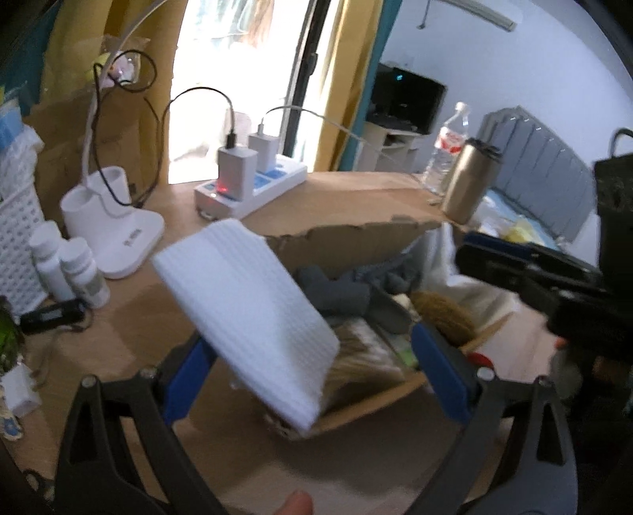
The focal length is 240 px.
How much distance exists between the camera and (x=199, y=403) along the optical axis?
13.0 cm

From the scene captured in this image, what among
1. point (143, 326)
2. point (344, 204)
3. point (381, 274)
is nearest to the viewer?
point (143, 326)

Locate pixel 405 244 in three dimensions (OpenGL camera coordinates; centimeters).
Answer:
(9.5, 1.2, -24.0)

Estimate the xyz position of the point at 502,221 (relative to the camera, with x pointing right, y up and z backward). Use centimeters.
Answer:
(42.9, 7.9, -42.9)

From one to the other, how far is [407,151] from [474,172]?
140.9 centimetres

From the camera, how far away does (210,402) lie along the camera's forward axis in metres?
0.133

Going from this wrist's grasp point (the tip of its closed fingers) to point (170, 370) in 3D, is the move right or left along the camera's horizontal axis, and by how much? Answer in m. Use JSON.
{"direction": "left", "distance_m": 0.051}

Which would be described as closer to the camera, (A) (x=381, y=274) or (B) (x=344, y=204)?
(A) (x=381, y=274)

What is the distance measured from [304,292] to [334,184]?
0.920ft

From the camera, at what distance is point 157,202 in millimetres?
275

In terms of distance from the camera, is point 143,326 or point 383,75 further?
point 383,75

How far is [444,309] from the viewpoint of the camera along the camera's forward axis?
178mm

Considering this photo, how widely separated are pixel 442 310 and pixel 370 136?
1212 mm

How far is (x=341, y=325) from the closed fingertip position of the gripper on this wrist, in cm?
4.4

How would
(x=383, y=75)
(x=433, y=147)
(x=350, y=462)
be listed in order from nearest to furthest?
(x=350, y=462) < (x=383, y=75) < (x=433, y=147)

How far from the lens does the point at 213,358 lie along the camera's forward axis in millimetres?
98

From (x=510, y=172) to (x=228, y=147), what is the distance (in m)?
2.331

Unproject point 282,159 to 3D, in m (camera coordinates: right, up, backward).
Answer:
(-0.054, 0.165, -0.389)

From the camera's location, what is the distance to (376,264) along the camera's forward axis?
9.04 inches

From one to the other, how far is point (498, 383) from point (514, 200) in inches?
96.24

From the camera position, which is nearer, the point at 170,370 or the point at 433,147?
the point at 170,370

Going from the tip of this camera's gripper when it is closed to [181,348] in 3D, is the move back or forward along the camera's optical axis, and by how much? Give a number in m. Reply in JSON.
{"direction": "back", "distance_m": 0.048}

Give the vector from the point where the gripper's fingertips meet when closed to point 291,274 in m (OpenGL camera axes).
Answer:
(-0.018, 0.020, -0.066)

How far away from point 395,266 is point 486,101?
221.2cm

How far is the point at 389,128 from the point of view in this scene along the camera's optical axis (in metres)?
1.122

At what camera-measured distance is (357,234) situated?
20.1 centimetres

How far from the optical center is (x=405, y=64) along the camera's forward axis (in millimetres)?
1452
